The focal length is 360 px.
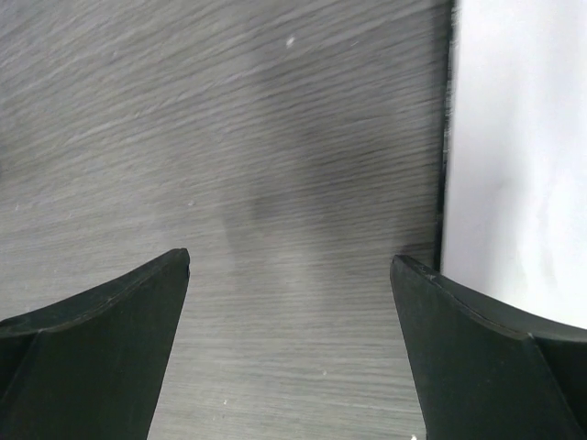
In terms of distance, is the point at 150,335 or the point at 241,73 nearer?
the point at 150,335

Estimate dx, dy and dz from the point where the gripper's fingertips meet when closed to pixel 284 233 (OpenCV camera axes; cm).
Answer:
(-0.2, -1.2, 1.8)

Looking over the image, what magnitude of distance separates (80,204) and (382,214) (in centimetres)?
17.9

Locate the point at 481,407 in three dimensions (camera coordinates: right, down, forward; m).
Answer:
(0.041, 0.041, 0.077)

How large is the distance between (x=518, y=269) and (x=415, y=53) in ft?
0.29

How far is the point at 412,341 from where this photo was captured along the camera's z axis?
12.3 cm

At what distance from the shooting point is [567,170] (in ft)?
0.39

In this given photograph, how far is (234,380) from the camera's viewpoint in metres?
0.21

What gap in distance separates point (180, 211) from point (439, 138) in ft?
0.42

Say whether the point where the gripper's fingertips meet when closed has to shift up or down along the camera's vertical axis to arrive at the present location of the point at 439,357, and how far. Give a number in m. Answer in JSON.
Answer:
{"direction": "down", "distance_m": 0.020}

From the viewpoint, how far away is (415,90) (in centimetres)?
13.0

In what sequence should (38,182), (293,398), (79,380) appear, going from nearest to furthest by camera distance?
(79,380), (293,398), (38,182)

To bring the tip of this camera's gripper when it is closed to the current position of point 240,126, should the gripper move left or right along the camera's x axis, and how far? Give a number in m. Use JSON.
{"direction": "left", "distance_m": 0.021}

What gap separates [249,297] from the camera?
18.7cm

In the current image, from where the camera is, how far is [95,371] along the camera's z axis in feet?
0.27

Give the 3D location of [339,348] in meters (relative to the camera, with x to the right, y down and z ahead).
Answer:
(0.022, 0.063, 0.175)

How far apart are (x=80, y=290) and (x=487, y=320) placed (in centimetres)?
24.8

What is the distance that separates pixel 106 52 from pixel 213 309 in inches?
5.62

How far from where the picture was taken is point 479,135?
127 mm

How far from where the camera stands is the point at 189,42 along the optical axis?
15.8 cm

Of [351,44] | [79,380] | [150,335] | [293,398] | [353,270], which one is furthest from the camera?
[293,398]

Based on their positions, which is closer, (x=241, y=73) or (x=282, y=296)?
(x=241, y=73)

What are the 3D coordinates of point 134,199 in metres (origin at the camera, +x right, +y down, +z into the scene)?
(-0.089, -0.011, 0.197)

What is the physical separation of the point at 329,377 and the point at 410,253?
3.17 inches

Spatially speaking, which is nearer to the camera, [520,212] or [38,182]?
[520,212]

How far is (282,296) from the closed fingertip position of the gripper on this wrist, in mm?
36

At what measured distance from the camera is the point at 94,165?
0.660 ft
